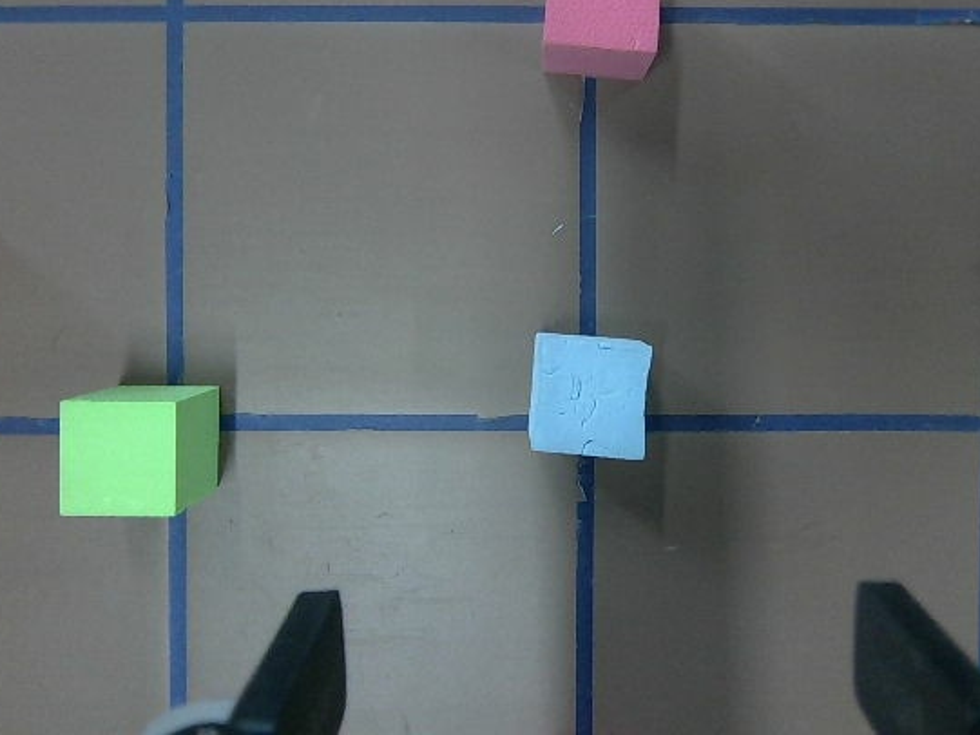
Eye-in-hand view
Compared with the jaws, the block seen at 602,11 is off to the right.
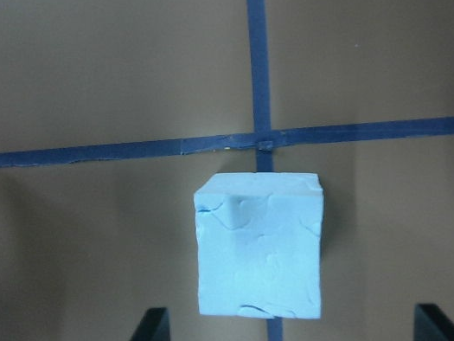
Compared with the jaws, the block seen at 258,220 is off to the left.
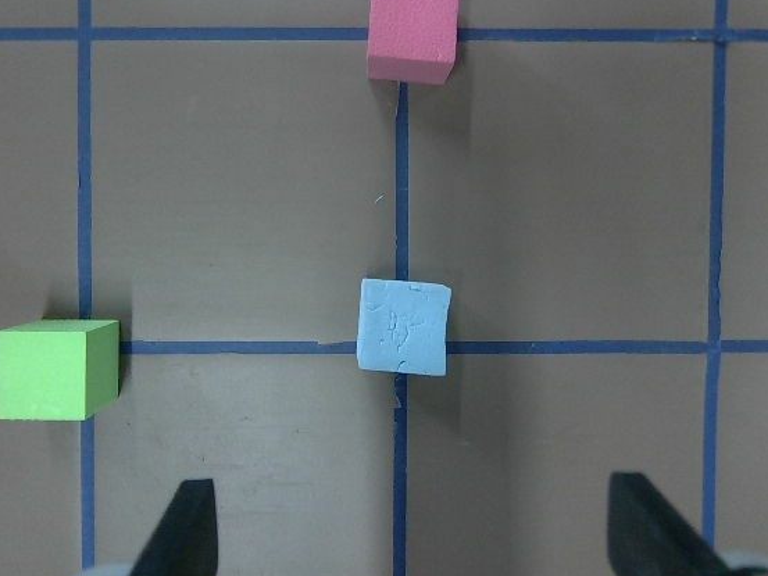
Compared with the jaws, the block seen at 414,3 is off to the right.
